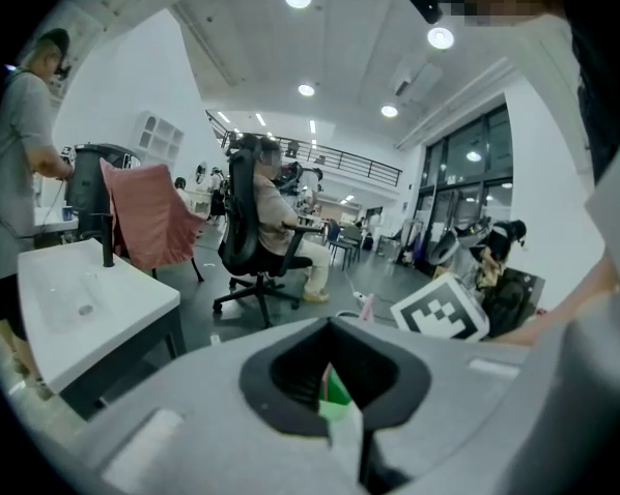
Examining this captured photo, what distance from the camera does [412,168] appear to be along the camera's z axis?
4619 mm

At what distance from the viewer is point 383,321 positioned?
51.96 inches

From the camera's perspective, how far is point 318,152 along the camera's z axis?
577.3 cm

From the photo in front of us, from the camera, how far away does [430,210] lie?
379.5cm

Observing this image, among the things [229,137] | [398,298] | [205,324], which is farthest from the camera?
[229,137]

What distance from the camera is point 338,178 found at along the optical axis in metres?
5.569

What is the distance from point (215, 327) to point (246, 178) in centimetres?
90.3

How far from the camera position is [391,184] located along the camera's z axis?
5454 millimetres

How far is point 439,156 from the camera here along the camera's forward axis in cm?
358.7

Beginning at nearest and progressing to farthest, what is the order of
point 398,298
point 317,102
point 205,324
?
point 205,324, point 398,298, point 317,102

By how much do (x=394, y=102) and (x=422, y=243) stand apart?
4.769 metres

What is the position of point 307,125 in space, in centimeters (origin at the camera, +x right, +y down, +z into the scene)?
(-22.7, -550.5, 598.2)

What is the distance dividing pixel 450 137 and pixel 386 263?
14.739 ft

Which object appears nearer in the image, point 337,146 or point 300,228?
point 300,228

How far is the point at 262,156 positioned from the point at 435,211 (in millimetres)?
4884

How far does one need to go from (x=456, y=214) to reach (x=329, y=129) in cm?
602.7

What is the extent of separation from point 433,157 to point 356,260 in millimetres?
4536

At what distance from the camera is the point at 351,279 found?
7.602 feet

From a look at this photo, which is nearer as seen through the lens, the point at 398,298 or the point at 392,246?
the point at 398,298

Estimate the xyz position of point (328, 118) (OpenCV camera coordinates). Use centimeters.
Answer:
(63.5, -529.4, 524.4)

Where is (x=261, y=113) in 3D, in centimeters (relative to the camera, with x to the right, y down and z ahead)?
(-240.5, -621.5, 582.1)

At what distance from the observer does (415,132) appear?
384.3cm

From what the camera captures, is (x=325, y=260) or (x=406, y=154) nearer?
(x=325, y=260)
